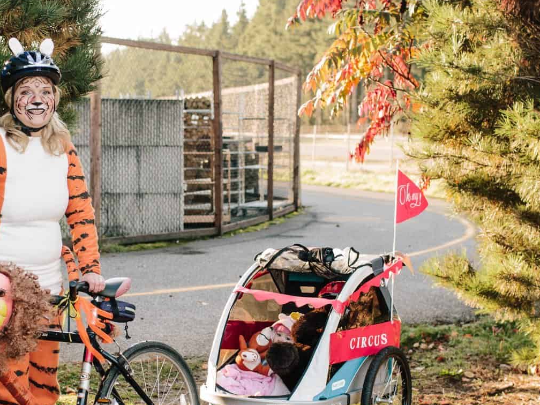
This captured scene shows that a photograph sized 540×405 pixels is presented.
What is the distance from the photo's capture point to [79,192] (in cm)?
433

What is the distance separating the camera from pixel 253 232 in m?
15.7

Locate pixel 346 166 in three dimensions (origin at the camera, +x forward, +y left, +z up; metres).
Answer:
(30.15, -2.48, 1.16)

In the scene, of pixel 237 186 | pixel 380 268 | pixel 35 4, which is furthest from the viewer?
pixel 237 186

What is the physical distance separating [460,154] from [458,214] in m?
0.79

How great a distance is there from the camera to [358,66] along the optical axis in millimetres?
8154

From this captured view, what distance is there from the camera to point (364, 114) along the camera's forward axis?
8.81 m

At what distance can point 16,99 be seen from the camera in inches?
160

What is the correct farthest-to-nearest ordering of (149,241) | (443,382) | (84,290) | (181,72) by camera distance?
(181,72) > (149,241) > (443,382) > (84,290)

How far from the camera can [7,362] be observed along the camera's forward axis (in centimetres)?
367

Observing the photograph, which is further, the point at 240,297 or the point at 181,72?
the point at 181,72

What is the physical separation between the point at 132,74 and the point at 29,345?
50.1 metres

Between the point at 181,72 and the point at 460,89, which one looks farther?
the point at 181,72

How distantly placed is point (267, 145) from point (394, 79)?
30.5 feet

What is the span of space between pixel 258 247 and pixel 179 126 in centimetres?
216

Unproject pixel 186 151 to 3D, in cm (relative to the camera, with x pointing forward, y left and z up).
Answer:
(1479, 132, 80)

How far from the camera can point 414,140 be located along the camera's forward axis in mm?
6646

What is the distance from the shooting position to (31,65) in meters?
4.00

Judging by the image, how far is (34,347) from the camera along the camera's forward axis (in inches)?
145

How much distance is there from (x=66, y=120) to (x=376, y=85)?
3.37 meters

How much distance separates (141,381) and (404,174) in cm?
264

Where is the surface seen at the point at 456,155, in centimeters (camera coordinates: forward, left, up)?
(652, -129, 33)

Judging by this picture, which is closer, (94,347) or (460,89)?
(94,347)
